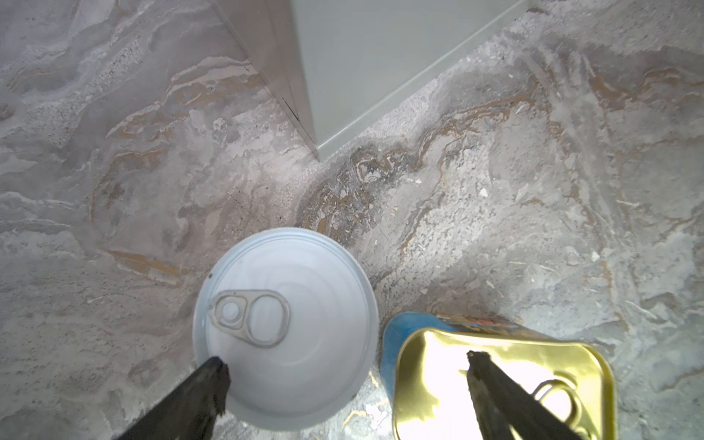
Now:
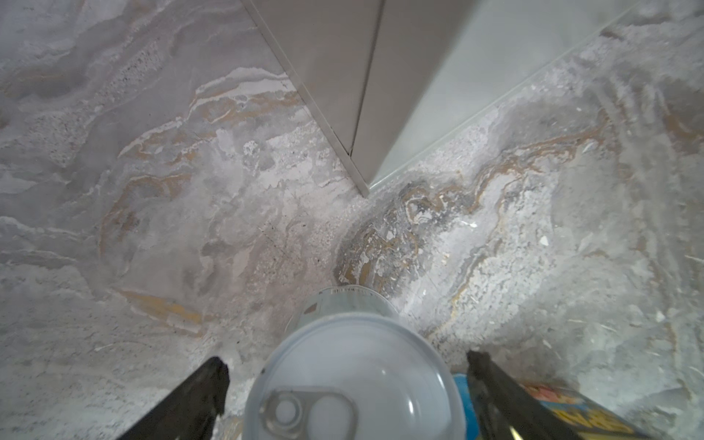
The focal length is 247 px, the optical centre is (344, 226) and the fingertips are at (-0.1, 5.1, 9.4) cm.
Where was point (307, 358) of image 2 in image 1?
[248, 267]
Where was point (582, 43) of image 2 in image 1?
[509, 15]
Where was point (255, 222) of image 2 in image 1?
[224, 187]
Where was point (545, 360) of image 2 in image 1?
[489, 299]
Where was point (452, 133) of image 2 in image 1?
[392, 98]
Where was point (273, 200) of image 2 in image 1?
[239, 168]
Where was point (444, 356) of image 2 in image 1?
[396, 297]
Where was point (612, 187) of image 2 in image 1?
[544, 142]
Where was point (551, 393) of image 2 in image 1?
[488, 322]
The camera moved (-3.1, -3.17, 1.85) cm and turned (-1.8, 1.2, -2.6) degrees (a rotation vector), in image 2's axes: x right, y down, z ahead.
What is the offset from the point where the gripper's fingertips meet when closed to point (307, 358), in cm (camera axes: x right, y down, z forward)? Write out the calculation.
Same point in image 1: (248, 267)
Lens distortion: small
With the camera's turn undone = (248, 267) rotated by (1.8, -1.2, 2.6) degrees = (241, 255)
Shift in y = 255 - 358 = -103 px
Pixels from centre = 255 - 226 = 29 px
Depth = (focal length * move down - pixels from centre * move ahead) / shift = (247 * (-3.17) - 29 * 1.85) / (-103) = (-782.99 - 53.65) / (-103) = -836.64 / (-103) = 8.1 cm
Right of the camera ~ -1.2 cm
Down from the camera ~ 4.0 cm
Offset = (right, down, depth) - fingertips = (-1.2, 4.0, 8.1) - (-0.1, 5.1, 9.4) = (-1.1, -1.1, -1.3) cm
If I closed now, would that point be between the fingertips? maybe
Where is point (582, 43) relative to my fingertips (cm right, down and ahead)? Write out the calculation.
Same point in image 1: (509, 15)
Lens distortion: small
With the camera's turn undone = (509, 15) rotated by (1.8, -1.2, 2.6) degrees = (516, 12)
Shift in x = 516 - 582 = -66 px
Pixels from centre = 516 - 344 = 172 px
Depth = (focal length * move right - pixels from centre * move ahead) / shift = (247 * (-3.1) - 172 * 1.85) / (-66) = (-765.7 - 318.2) / (-66) = -1083.9 / (-66) = 16.4 cm
Right of the camera ~ 15.8 cm
Down from the camera ~ -11.4 cm
Offset = (right, down, depth) - fingertips = (15.8, -11.4, 16.4) - (-0.1, 5.1, 9.4) = (15.9, -16.5, 7.0) cm
If I closed now, would that point be between the fingertips? no
